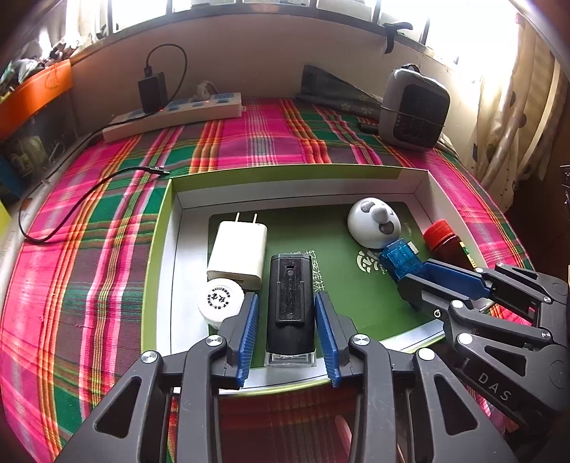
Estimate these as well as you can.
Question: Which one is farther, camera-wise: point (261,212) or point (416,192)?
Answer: point (416,192)

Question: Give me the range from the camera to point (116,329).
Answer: 10.8 centimetres

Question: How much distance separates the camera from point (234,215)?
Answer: 17.2 centimetres

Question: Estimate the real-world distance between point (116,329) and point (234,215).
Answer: 12.7 centimetres

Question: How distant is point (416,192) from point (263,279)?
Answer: 18.5 centimetres

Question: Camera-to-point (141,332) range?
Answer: 8.0 centimetres

